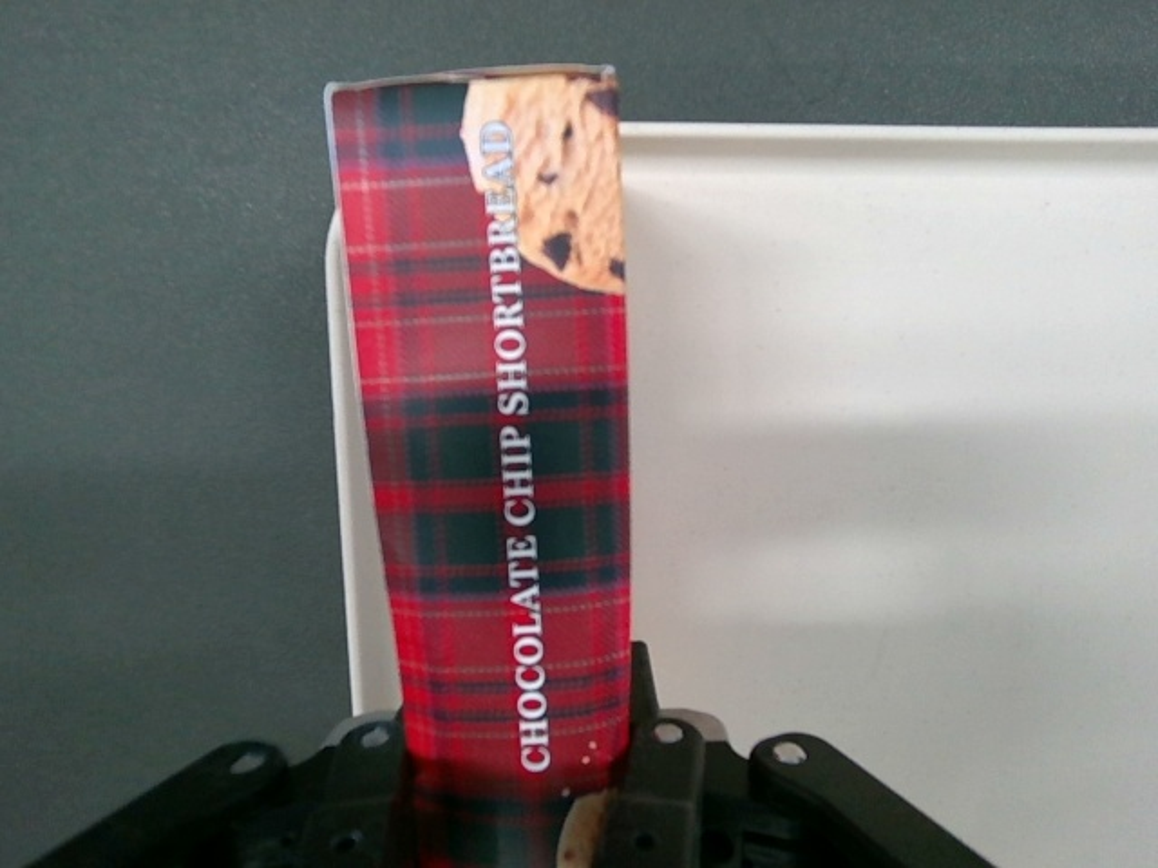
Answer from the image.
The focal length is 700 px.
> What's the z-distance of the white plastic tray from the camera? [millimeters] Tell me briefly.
It's roughly 190 mm from the lens.
